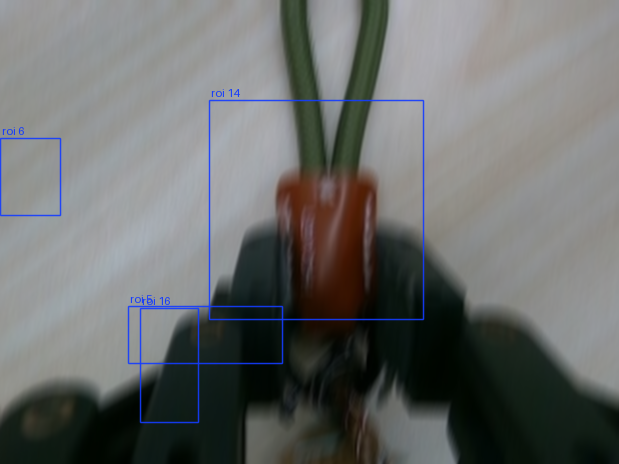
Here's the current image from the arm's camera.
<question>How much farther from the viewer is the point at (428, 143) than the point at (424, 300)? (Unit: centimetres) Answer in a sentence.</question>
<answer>The camera's distance to the point at (428, 143) is greater than its distance to the point at (424, 300) by 4.5 centimetres.</answer>
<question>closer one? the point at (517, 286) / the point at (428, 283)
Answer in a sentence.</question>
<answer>Depth-wise, of the point at (517, 286) and the point at (428, 283), the nearer is the point at (428, 283).</answer>
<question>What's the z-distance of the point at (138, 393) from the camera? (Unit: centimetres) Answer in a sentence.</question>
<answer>The camera sees the point at (138, 393) at a depth of 6.5 centimetres.</answer>
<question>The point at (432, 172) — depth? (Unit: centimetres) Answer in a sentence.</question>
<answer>Along the camera's viewing axis, the point at (432, 172) is 11.4 centimetres out.</answer>
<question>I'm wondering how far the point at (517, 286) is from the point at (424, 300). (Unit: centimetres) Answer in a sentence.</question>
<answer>In the real scene, the point at (424, 300) and the point at (517, 286) are separated by 5.7 centimetres, point to point.</answer>
